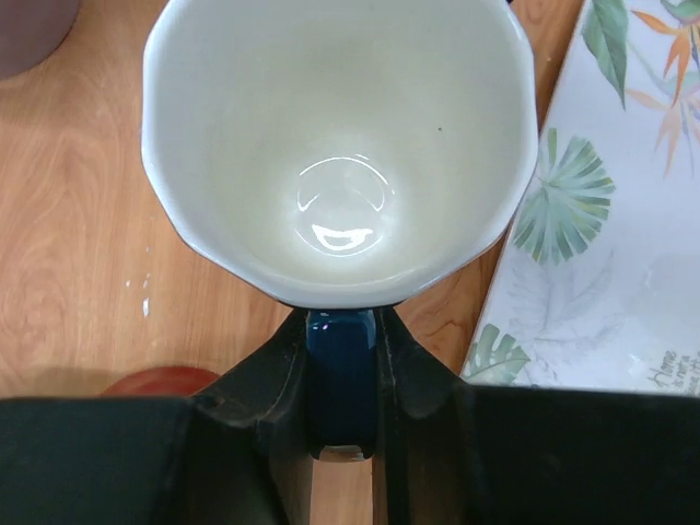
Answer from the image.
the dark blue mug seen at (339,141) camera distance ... 136 mm
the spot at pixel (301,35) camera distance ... 111 mm
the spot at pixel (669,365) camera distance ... 286 mm
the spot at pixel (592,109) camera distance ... 257 mm
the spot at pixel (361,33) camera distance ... 112 mm
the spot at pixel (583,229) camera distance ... 263 mm
